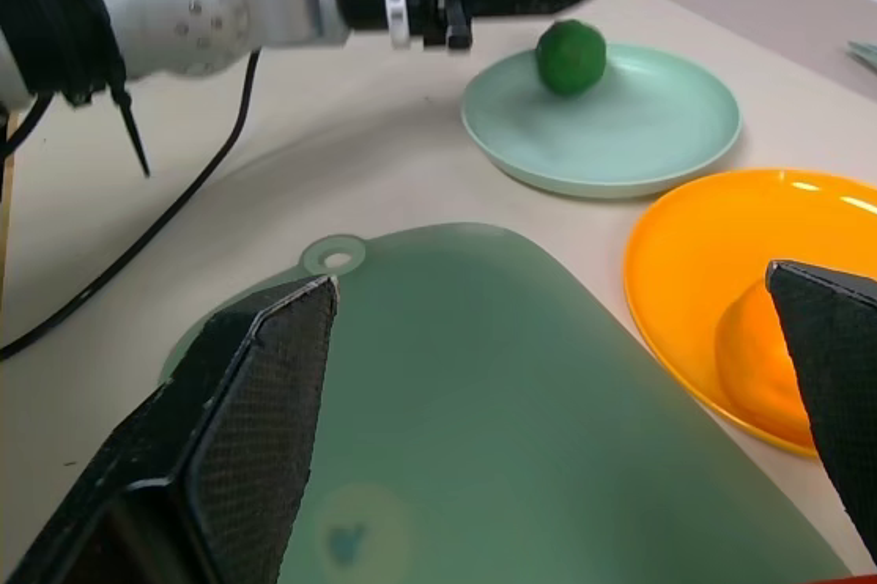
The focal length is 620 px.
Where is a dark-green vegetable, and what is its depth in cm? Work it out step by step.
Location: (570, 55)
Endpoints: (543, 85), (598, 30)
Size in pixels = sqrt((598 - 543)**2 + (85 - 30)**2) = 78 px
Physical size ~ 5.5 cm
Depth = focal length * physical size / size in pixels = 620 * 5.5 / 78 = 43.7 cm
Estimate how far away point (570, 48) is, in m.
0.445
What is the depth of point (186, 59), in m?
0.307
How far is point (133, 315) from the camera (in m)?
0.320
